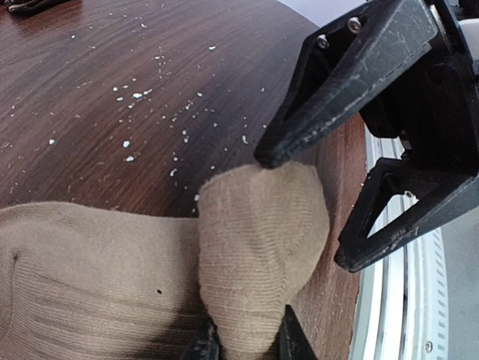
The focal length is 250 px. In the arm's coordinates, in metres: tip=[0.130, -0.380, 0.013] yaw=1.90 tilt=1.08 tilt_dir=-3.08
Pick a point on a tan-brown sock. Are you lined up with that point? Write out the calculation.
Tan-brown sock: pixel (265, 223)
Spot straight below the gripper: (237, 317)
Error right in the image ≈ -0.012 m (measured parallel to the ground, though from here the point appears right of the landing spot)
Error up in the image ≈ 0.025 m
Image right, in the arm's axes = (cos(yaw), sin(yaw)) = (cos(1.90), sin(1.90)) = (-0.323, 0.946)
Image up, in the arm's axes = (-sin(yaw), cos(yaw)) = (-0.946, -0.323)
Move = error right · image right + error up · image up = -0.012 · (-0.323, 0.946) + 0.025 · (-0.946, -0.323) = (-0.020, -0.019) m
New position = tip + move = (0.130, -0.380) + (-0.020, -0.019) = (0.110, -0.399) m
Length of the move = √((-0.020)² + (-0.019)²) = 0.028 m
Lined up (within 0.02 m)? 0.028 ≥ 0.02, so no
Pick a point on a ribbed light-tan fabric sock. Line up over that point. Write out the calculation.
Ribbed light-tan fabric sock: pixel (99, 284)
Spot straight below the gripper: (237, 317)
Error right in the image ≈ -0.060 m
Error up in the image ≈ 0.005 m
Image right, in the arm's axes = (cos(yaw), sin(yaw)) = (cos(1.90), sin(1.90)) = (-0.323, 0.946)
Image up, in the arm's axes = (-sin(yaw), cos(yaw)) = (-0.946, -0.323)
Move = error right · image right + error up · image up = -0.060 · (-0.323, 0.946) + 0.005 · (-0.946, -0.323) = (0.015, -0.058) m
New position = tip + move = (0.130, -0.380) + (0.015, -0.058) = (0.145, -0.438) m
Length of the move = √(0.015² + (-0.058)²) = 0.060 m
Lined up already (within 0.02 m)? 0.060 ≥ 0.02, so no
